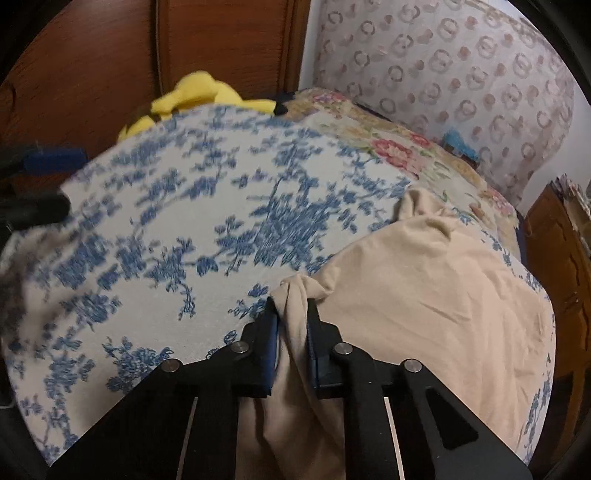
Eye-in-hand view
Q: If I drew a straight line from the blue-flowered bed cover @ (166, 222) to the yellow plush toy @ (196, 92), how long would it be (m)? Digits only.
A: 0.506
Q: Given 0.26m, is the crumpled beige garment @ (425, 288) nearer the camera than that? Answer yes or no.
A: Yes.
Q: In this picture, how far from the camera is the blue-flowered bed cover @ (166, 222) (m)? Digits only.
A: 0.168
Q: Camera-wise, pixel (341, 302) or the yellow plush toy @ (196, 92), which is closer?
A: pixel (341, 302)
